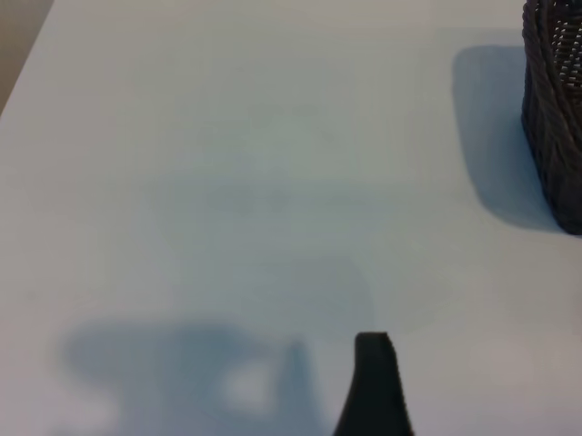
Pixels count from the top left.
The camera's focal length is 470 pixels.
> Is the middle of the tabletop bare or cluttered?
Bare
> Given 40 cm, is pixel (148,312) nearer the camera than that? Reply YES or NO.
YES
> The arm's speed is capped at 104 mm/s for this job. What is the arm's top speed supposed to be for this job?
The arm's speed is capped at 104 mm/s.
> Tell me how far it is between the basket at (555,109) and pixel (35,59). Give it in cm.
39.1 cm
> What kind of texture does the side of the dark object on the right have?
Woven
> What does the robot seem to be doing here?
The gripper is hovering over a pale surface without holding anything visible, so the exact task isn't clear.
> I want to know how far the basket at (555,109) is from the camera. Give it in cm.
27.9 cm
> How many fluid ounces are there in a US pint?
There are 16 US fluid ounces in a US pint.
